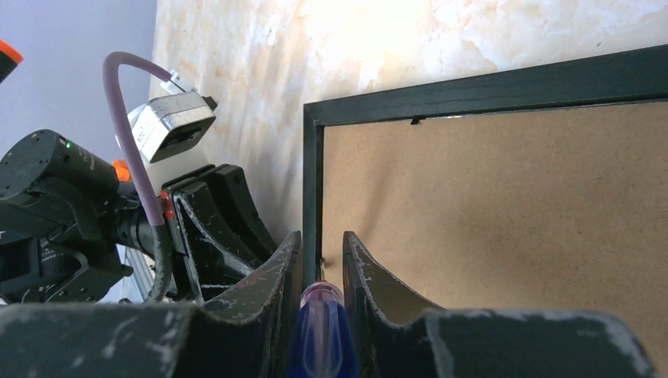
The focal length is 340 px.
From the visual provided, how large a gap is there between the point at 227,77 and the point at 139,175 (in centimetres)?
21.1

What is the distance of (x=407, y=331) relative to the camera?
3.6 centimetres

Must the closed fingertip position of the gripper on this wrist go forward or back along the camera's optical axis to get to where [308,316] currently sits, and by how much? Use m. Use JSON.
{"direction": "back", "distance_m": 0.045}

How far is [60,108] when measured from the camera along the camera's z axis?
52.9 cm

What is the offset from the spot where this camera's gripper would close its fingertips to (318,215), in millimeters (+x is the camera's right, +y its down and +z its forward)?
(-7, -4, 91)

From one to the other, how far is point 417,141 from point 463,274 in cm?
7.1

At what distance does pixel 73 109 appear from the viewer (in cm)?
54.0

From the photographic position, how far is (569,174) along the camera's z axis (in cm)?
13.0

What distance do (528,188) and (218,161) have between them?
1.023 feet

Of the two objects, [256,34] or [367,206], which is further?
[256,34]

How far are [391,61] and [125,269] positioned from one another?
28.4 centimetres

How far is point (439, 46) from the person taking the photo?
172 millimetres

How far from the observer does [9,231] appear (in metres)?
0.259

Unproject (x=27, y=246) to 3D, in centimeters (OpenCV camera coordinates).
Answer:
(-23.7, 4.2, 26.0)

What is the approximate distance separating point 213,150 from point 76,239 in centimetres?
15.6

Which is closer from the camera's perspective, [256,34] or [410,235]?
[410,235]

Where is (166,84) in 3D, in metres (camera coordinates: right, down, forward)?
(-0.118, -0.075, 0.238)

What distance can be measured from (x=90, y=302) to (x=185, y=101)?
0.203m

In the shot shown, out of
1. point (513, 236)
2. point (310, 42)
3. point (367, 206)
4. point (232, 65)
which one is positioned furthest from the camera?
point (232, 65)

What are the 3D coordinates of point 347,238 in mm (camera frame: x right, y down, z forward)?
(5, 18, 132)

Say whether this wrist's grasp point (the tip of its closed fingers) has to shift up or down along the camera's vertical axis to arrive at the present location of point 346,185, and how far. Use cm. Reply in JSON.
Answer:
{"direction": "up", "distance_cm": 2.4}

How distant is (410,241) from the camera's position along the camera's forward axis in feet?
0.612

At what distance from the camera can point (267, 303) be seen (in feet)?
0.238

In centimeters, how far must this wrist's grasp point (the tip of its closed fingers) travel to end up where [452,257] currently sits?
6.6

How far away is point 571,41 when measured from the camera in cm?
13.1

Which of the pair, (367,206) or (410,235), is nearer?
(410,235)

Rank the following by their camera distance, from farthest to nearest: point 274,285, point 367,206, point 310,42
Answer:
point 310,42 > point 367,206 > point 274,285
